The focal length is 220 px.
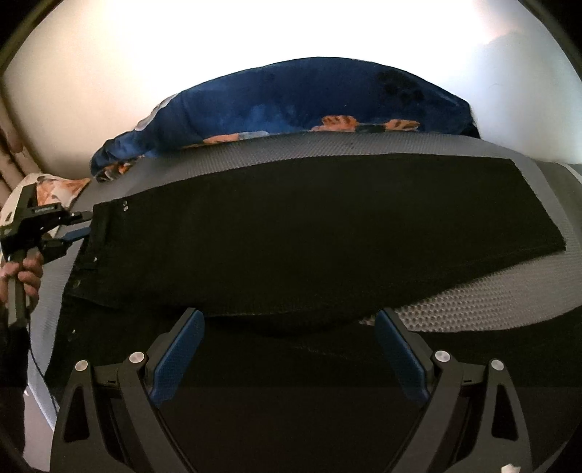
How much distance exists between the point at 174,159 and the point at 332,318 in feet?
1.23

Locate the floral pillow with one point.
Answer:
(51,186)

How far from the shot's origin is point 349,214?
212mm

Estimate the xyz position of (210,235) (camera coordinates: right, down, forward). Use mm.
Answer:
(-81, -11, 221)

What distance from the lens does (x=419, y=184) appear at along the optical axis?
221mm

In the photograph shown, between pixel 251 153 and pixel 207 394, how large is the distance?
0.30 metres

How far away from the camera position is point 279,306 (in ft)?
0.56

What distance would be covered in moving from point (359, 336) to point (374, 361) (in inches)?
0.87

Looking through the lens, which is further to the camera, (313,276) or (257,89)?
(257,89)

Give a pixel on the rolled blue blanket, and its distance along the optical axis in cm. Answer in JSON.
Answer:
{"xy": [291, 98], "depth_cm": 26.5}

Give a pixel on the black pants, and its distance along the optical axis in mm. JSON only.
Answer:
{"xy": [291, 233], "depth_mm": 210}

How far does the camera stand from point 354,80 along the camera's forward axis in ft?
0.79

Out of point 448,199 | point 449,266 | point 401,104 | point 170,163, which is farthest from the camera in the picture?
point 170,163

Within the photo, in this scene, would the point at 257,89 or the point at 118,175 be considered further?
the point at 118,175

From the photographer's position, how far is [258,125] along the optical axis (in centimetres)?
29.7

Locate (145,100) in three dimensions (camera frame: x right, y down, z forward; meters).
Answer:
(-0.315, -0.320, 0.337)

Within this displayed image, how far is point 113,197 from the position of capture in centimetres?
34.3

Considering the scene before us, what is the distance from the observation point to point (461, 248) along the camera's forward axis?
0.17 m

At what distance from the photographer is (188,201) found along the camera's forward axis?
26.3 cm

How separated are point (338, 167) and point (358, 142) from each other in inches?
2.93
